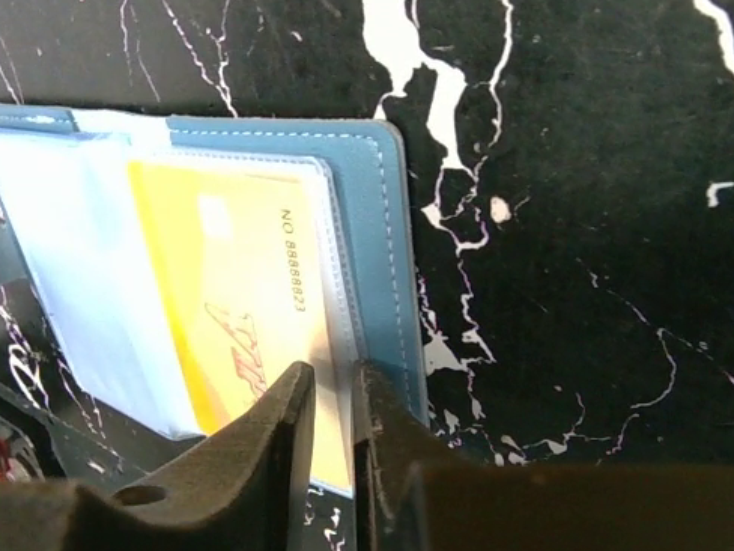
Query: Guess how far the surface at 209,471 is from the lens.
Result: 3.2 in
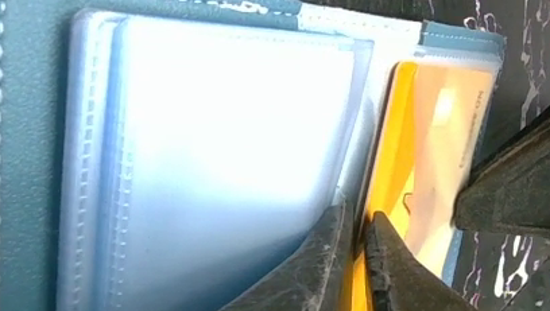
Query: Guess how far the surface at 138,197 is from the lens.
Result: 4.0 in
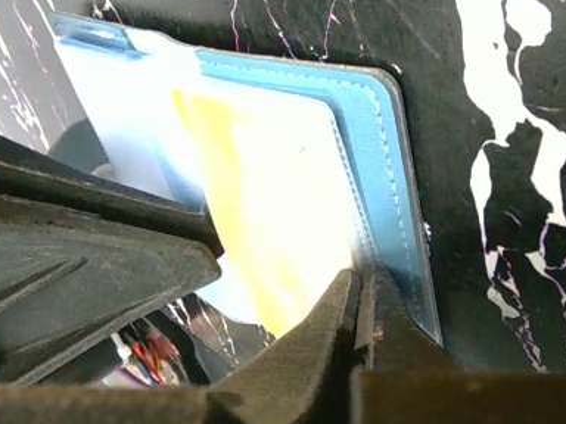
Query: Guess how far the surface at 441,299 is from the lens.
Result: 5.5 in
